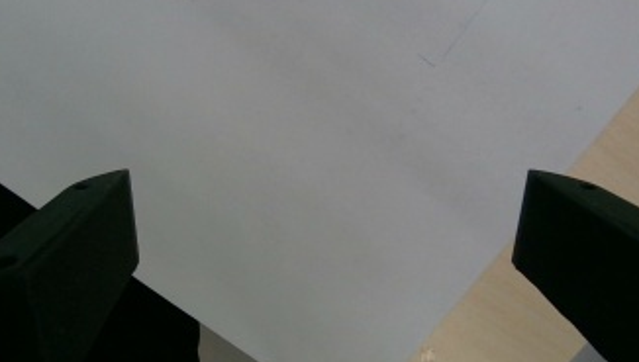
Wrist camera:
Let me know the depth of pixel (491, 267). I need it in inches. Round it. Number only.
14

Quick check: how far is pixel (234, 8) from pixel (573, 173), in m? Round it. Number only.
0.30

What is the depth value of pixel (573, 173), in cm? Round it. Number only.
36

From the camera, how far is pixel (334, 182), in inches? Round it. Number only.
13

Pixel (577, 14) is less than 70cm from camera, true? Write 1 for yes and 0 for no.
1

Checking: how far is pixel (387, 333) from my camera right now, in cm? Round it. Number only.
35

